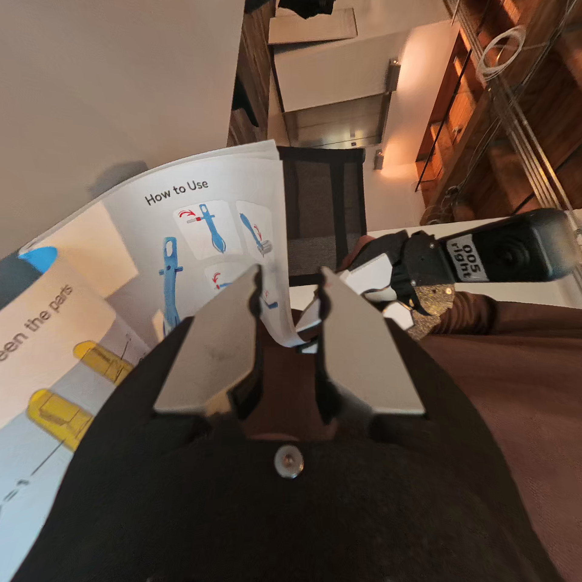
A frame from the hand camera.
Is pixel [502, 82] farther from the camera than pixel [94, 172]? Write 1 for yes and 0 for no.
1

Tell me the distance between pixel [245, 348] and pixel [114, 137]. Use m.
0.148 metres.

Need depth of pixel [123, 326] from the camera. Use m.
0.122 metres.

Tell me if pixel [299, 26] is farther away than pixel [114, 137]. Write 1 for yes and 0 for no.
1

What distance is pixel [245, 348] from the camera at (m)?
0.080 metres.

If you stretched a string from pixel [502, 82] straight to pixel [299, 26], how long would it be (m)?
3.485 metres.

